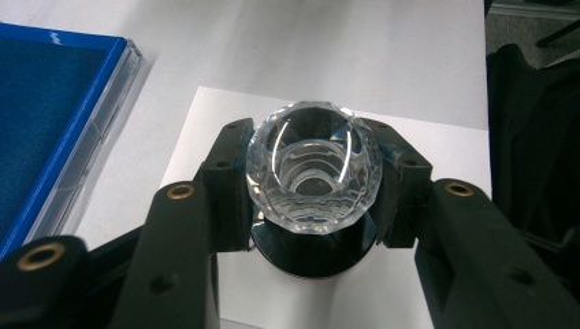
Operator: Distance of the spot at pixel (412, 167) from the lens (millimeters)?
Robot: 79 millimeters
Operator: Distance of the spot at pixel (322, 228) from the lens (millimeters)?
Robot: 86 millimeters
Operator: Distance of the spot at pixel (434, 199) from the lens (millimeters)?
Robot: 76 millimeters
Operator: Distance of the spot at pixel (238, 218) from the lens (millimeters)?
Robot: 84 millimeters
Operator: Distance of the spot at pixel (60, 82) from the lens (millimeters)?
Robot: 149 millimeters
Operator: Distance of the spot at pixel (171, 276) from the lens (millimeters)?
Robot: 53 millimeters
